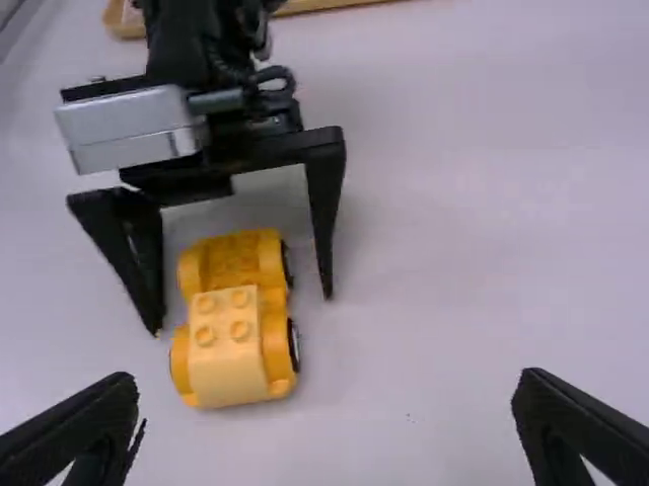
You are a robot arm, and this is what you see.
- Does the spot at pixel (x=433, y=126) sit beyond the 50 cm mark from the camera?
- No.
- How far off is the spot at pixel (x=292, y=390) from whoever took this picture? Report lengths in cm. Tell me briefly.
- Maybe 20.0 cm.
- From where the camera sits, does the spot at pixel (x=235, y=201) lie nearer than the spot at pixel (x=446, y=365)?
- No.
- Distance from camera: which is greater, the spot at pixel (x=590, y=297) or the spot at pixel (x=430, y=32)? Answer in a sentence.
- It's the spot at pixel (x=430, y=32).
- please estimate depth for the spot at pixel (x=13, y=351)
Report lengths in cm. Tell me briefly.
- Somewhere near 22.9 cm.
